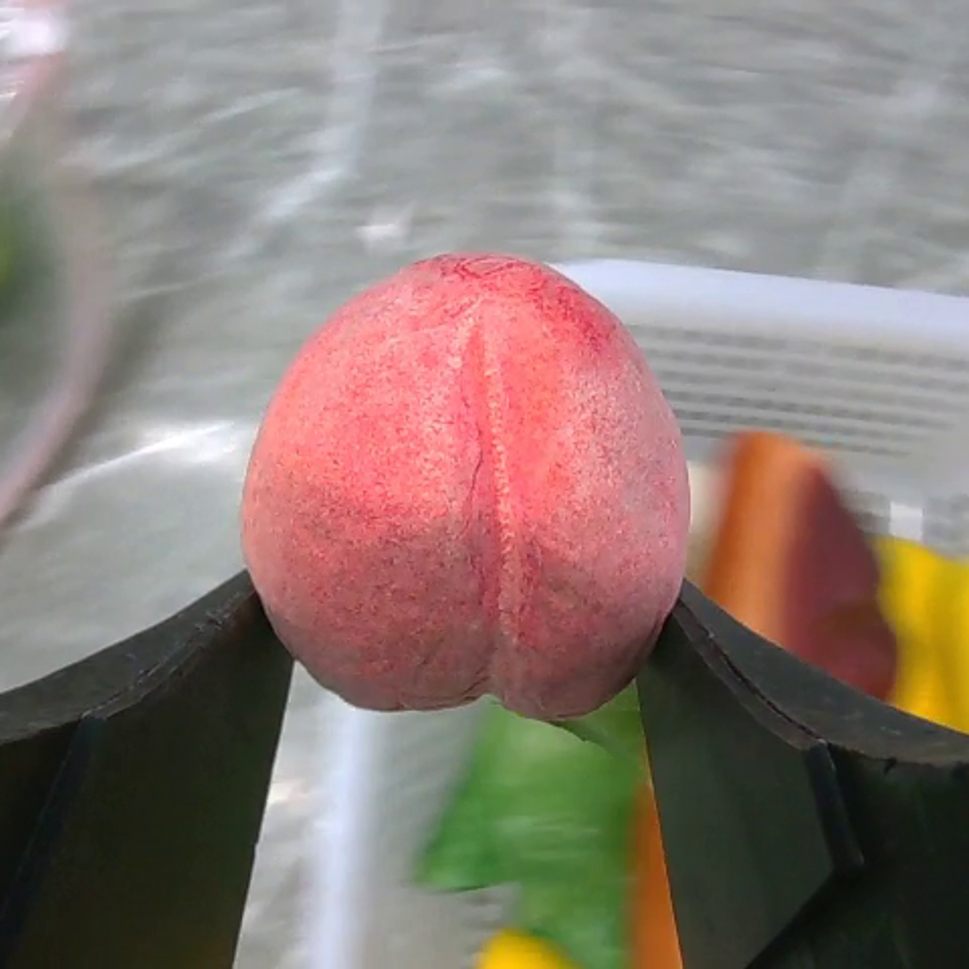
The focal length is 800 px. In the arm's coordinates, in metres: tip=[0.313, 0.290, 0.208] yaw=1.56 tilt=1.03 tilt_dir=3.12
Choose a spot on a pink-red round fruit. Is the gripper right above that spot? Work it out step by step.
Pink-red round fruit: pixel (467, 485)
Where the gripper would land: (463, 578)
Error right in the picture ≈ 0.002 m
Error up in the picture ≈ 0.010 m
Picture right, in the arm's axes = (cos(yaw), sin(yaw)) = (cos(1.56), sin(1.56)) = (0.011, 1.000)
Picture up, in the arm's axes = (-sin(yaw), cos(yaw)) = (-1.000, 0.011)
Move = error right · picture right + error up · picture up = 0.002 · (0.011, 1.000) + 0.010 · (-1.000, 0.011) = (-0.010, 0.002) m
Goal = tip + move = (0.313, 0.290) + (-0.010, 0.002) = (0.303, 0.292) m
Distance to move = √((-0.010)² + 0.002²) = 0.010 m
Lined up (within 0.02 m)? 0.010 < 0.02, so yes
